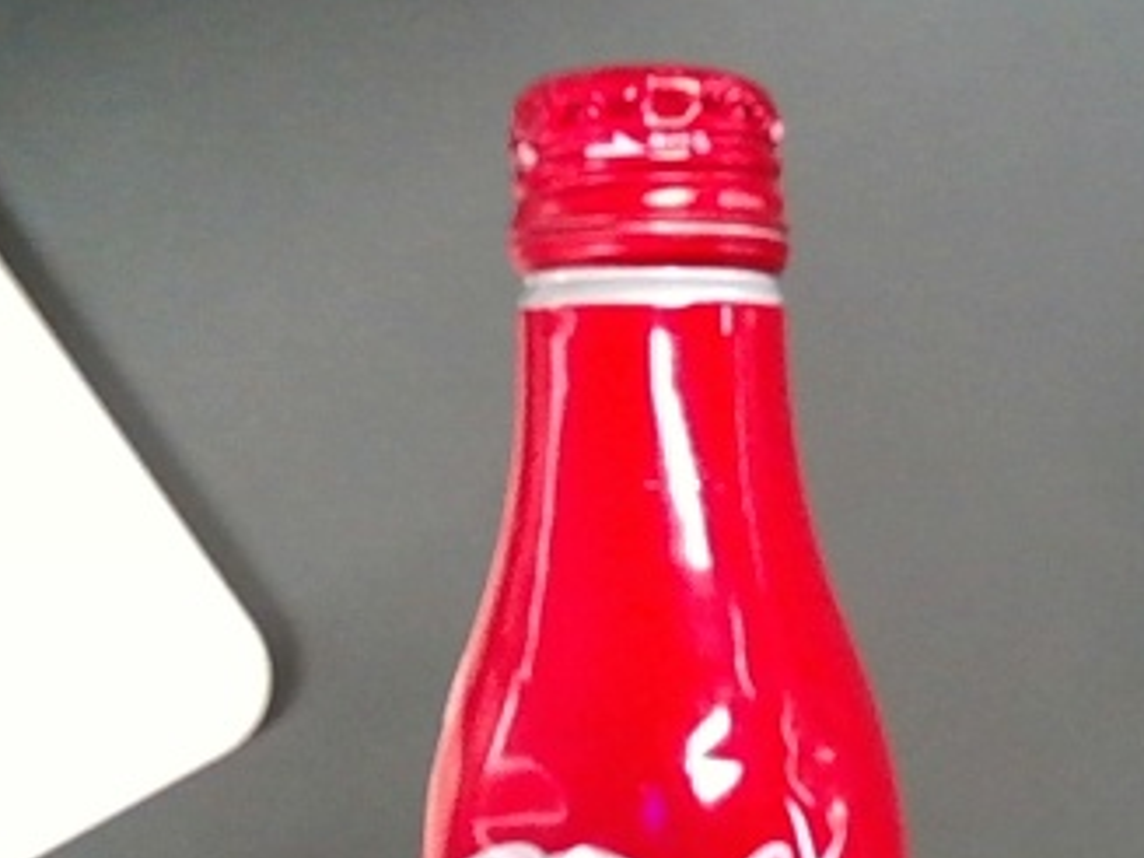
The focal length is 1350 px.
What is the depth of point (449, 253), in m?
0.444
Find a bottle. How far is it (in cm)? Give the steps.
Position in the image: (662, 814)
Edges: (439, 756), (886, 756)
Size in pixels = 886 - 439 = 447 px
Actual size ≈ 4.3 cm
Distance from the camera = focal length * actual size / size in pixels = 1350 * 4.3 / 447 = 13.0 cm
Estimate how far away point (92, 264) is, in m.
0.432
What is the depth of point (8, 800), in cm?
47.4
